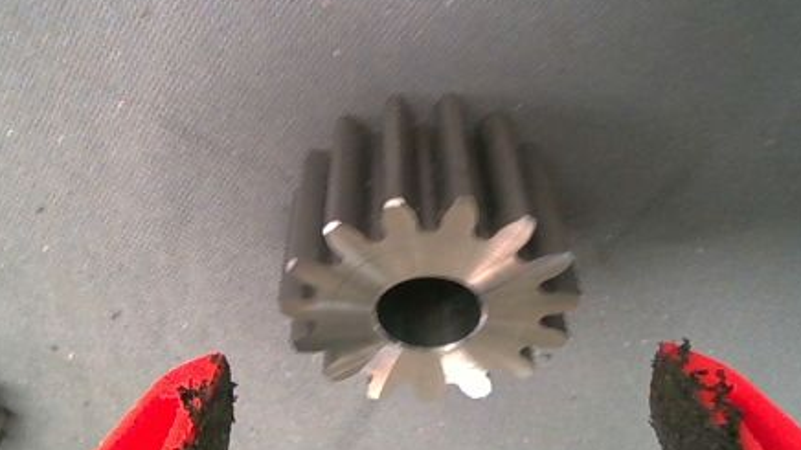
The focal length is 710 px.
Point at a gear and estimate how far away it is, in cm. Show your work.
Location: (474, 267)
Edges: (289, 247), (564, 247)
Apparent size = 564 - 289 = 275 px
Real size ≈ 3.6 cm
Distance = focal length × real size / apparent size = 710 × 3.6 / 275 = 9.3 cm
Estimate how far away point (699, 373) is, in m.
0.083
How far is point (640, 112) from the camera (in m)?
0.107
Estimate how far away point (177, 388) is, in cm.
8.2
